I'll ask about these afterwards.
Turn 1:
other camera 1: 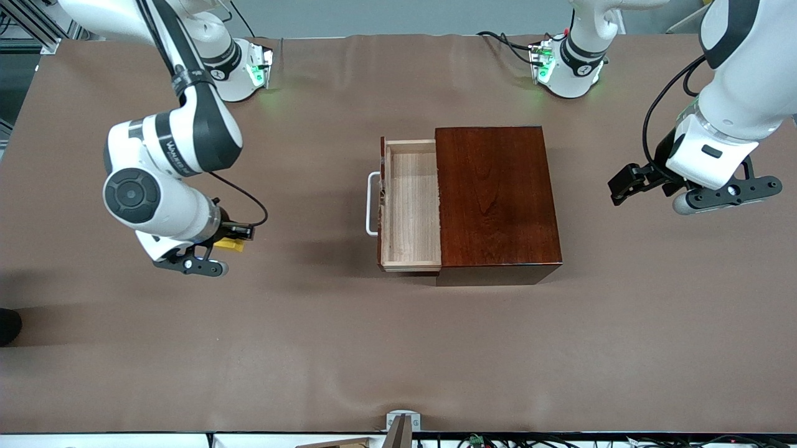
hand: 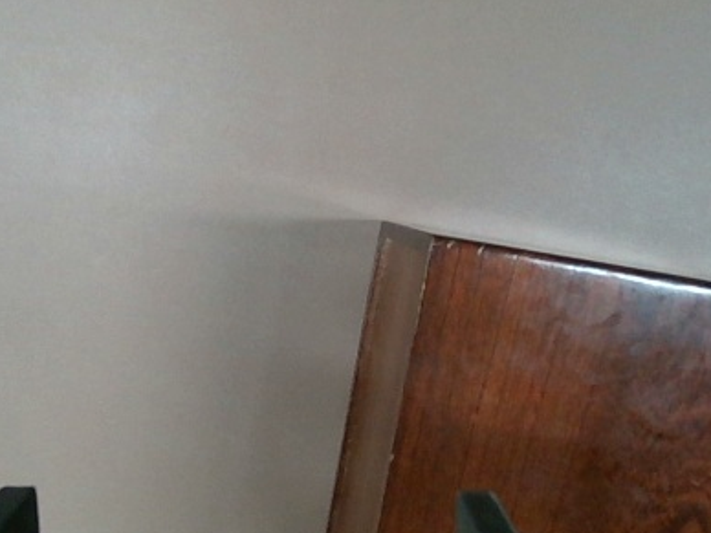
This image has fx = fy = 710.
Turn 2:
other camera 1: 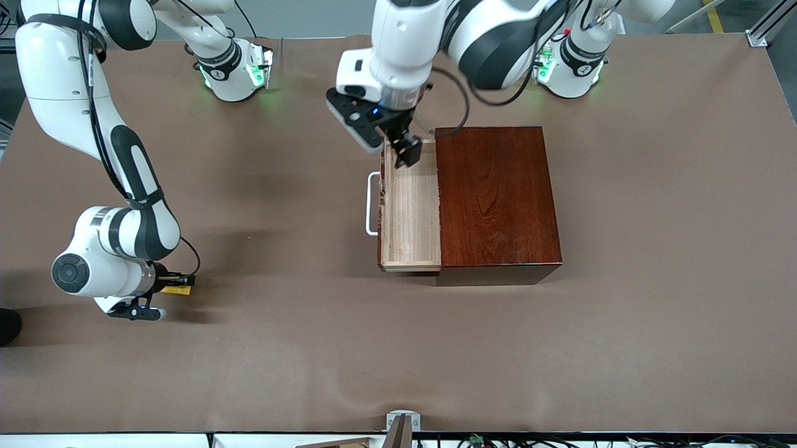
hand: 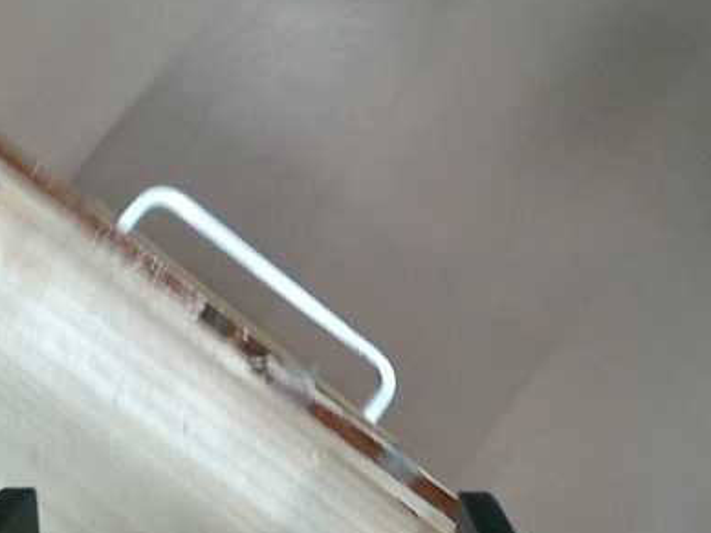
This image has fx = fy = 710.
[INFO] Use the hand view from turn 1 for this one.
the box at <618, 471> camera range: 37.2 cm
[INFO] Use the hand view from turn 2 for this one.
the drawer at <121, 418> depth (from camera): 37.4 cm
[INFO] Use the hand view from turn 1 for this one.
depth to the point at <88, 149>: 54.1 cm
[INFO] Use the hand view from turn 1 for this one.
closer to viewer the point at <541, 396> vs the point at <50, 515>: the point at <541, 396>
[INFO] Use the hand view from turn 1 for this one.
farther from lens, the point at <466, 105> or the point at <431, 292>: the point at <466, 105>
